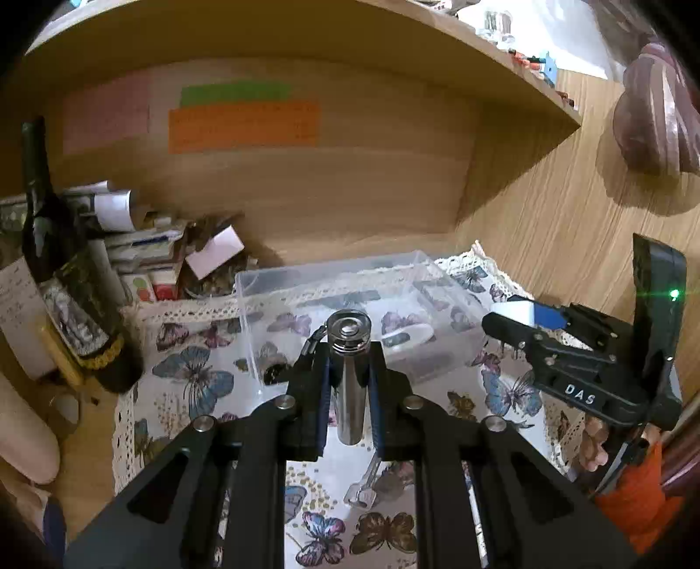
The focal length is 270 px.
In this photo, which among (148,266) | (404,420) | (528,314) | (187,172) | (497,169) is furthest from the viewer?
(497,169)

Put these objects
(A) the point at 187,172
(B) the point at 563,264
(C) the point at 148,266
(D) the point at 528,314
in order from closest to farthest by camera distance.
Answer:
(D) the point at 528,314 → (C) the point at 148,266 → (A) the point at 187,172 → (B) the point at 563,264

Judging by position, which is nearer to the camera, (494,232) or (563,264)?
(563,264)

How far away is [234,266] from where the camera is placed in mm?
329

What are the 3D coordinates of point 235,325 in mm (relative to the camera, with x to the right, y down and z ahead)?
(-146, 55, 316)

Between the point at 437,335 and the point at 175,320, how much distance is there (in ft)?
1.104

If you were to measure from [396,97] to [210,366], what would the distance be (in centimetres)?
44.5

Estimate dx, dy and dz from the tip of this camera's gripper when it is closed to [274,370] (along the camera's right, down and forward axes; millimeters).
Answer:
(-73, 51, 115)

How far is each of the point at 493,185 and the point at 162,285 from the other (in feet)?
1.779

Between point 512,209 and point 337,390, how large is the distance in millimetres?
446

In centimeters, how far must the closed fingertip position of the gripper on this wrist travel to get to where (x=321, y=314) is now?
23.1

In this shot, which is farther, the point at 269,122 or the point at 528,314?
the point at 269,122

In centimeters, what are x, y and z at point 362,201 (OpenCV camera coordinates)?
(2.0, -13.2, 43.0)

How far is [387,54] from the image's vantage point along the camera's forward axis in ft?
0.684

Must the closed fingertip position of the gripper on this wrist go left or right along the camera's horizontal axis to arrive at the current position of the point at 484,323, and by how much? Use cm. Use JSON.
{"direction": "right", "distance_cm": 10.2}

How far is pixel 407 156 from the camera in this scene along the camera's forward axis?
0.411 meters

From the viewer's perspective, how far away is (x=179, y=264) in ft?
0.890

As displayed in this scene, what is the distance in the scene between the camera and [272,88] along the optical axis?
0.888 ft

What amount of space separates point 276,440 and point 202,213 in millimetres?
354

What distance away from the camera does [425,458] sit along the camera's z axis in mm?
55

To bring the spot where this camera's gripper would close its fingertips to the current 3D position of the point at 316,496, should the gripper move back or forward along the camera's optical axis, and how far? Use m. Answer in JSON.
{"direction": "forward", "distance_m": 0.037}

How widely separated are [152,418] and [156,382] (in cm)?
4.2

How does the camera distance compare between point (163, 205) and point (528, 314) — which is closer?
point (528, 314)

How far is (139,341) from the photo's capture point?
0.249 m

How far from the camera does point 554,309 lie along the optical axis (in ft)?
0.579

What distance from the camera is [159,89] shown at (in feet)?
0.662

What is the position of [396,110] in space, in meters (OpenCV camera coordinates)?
(0.072, -0.268, 0.353)
